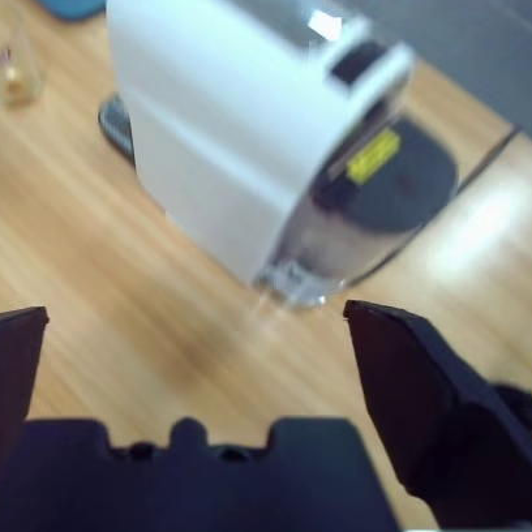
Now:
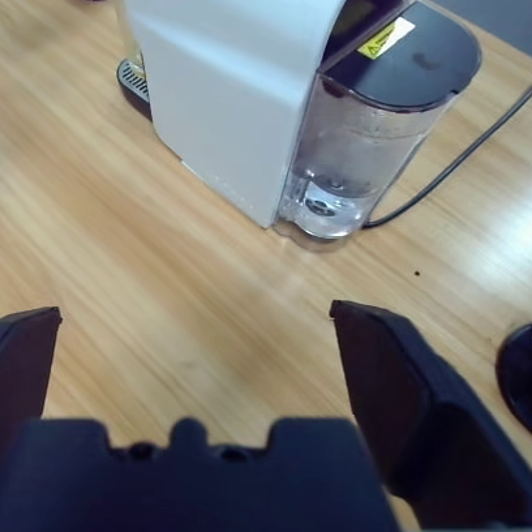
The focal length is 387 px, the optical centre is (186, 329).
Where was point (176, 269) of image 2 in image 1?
[160, 327]
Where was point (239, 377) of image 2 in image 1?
[221, 437]
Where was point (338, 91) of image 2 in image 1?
[325, 205]
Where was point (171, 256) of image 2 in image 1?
[155, 313]
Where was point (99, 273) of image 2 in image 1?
[84, 330]
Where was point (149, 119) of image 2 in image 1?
[132, 165]
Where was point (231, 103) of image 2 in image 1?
[220, 187]
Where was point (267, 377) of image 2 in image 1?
[247, 437]
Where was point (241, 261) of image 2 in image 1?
[223, 320]
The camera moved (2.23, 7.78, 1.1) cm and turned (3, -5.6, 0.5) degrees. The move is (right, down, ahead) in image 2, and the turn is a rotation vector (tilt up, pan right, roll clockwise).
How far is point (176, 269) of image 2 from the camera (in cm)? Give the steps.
In image 1: (160, 327)
Lens distortion: small
With the camera's turn undone = (160, 327) rotated by (-3, 5.6, -0.5) degrees = (198, 347)
Shift in y = 347 − 269 = 78 px
Pixels from centre = 347 − 329 = 18 px
Depth = (focal length × move down − pixels from centre × move ahead) ÷ shift = (387 × 7.78 − 18 × 1.1) ÷ 78 = (3010.86 − 19.8) ÷ 78 = 2991.06 ÷ 78 = 38.3 cm
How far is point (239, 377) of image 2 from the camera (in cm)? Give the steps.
In image 1: (221, 437)
Lens distortion: small
With the camera's turn undone = (221, 437) rotated by (-3, 5.6, -0.5) degrees = (262, 460)
Shift in y = 460 − 377 = 83 px
Pixels from centre = 460 − 329 = 131 px
Depth = (focal length × move down − pixels from centre × move ahead) ÷ shift = (387 × 7.78 − 131 × 1.1) ÷ 83 = (3010.86 − 144.1) ÷ 83 = 2866.76 ÷ 83 = 34.5 cm
